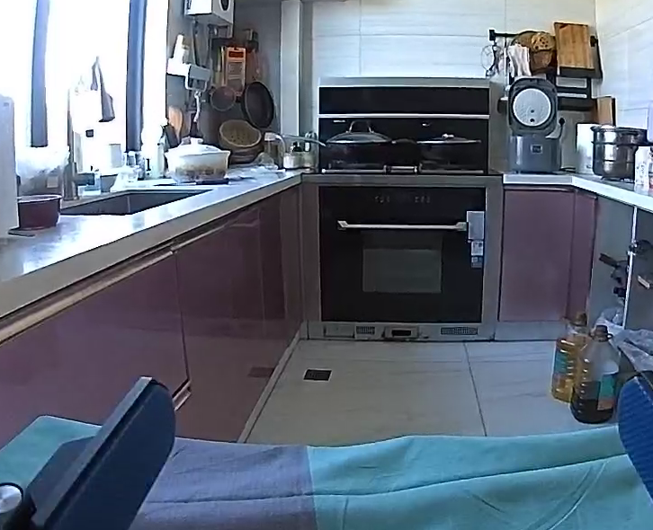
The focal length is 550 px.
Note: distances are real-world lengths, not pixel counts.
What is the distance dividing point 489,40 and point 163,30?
68.23 inches

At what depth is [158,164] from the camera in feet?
7.381

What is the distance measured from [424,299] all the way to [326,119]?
1084 mm

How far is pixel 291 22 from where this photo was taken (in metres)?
2.844

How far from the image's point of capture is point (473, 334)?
2.576 metres

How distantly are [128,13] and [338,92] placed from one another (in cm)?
118.8

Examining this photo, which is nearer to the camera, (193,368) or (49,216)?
(49,216)

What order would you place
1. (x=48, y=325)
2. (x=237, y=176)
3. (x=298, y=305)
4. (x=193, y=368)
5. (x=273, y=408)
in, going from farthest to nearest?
(x=298, y=305) > (x=237, y=176) > (x=273, y=408) > (x=193, y=368) > (x=48, y=325)

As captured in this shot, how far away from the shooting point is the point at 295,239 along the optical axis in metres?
2.537

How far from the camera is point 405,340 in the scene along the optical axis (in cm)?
262.9

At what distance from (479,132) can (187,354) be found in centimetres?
206.5

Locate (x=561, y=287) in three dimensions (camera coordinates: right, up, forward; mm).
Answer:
(1113, -120, 2470)

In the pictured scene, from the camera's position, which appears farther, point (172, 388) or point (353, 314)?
point (353, 314)

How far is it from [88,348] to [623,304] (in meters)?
1.793

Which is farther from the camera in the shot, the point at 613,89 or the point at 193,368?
the point at 613,89

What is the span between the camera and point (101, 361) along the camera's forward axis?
85.1 cm

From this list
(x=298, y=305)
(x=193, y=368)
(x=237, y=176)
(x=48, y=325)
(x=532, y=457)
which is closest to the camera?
(x=532, y=457)

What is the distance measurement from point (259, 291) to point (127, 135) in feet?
3.432

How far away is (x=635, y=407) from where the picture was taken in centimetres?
10.1

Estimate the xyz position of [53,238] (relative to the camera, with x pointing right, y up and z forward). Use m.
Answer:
(-0.496, 0.040, 0.916)

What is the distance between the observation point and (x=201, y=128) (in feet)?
8.696

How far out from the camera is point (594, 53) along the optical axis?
264.6 cm

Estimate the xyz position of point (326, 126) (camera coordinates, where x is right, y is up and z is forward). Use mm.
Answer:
(-4, 733, 2873)
